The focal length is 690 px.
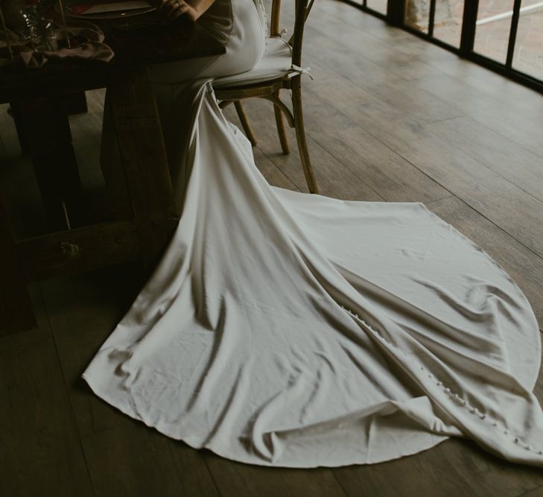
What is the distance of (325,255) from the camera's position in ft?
6.59

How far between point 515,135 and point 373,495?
195 centimetres

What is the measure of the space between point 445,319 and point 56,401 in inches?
39.0

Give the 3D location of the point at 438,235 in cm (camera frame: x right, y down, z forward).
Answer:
(52, -4, 217)

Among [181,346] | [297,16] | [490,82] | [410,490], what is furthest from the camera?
[490,82]

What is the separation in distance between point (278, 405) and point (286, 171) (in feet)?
4.17

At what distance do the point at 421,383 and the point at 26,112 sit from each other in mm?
1360

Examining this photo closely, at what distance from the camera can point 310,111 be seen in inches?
124

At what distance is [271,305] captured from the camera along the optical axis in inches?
72.4

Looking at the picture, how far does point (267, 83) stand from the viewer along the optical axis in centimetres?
222

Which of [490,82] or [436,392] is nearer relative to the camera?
[436,392]

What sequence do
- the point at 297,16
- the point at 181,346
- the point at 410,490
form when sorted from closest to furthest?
the point at 410,490 → the point at 181,346 → the point at 297,16

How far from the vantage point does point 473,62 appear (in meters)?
3.62

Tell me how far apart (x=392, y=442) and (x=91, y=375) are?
2.39 ft

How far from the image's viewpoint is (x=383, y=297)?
1.86 metres

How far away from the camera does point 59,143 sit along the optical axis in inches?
83.1

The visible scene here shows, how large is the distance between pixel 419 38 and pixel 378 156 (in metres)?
1.56

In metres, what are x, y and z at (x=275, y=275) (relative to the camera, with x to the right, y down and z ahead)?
(0.01, 0.07, 1.89)

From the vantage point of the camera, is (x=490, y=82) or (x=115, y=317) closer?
(x=115, y=317)

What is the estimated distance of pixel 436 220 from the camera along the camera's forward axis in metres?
2.26

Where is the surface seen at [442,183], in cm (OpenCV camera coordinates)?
(63, -24, 254)

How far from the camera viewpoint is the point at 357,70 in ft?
11.8
